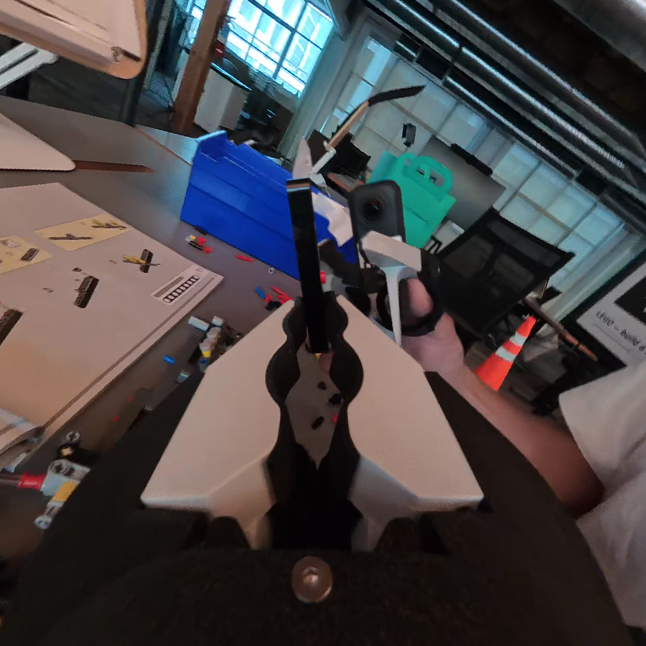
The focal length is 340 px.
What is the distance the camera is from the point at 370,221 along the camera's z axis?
0.30 metres

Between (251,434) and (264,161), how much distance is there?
62.5cm

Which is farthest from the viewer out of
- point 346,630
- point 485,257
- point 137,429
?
point 485,257

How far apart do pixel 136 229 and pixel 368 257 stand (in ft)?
1.06

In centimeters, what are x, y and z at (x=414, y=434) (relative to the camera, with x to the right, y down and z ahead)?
(2.1, 2.6, 7.6)

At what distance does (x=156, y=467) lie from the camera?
68 mm

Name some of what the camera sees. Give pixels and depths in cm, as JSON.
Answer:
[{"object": "black beam", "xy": [307, 271], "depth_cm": 13.0}]

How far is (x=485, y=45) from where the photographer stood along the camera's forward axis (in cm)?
474.4

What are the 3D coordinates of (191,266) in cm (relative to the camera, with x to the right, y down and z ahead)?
(-14.6, -6.1, 37.8)

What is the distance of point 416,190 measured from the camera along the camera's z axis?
1.32 meters

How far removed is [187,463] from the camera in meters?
0.07

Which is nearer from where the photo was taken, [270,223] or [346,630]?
[346,630]

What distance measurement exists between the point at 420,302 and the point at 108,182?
42.9 centimetres

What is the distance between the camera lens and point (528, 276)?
1188 mm

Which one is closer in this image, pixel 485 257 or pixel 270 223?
pixel 270 223

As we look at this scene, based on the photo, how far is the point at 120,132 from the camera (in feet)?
2.05

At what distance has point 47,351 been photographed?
0.20 metres

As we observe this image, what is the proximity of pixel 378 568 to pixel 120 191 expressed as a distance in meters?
0.51
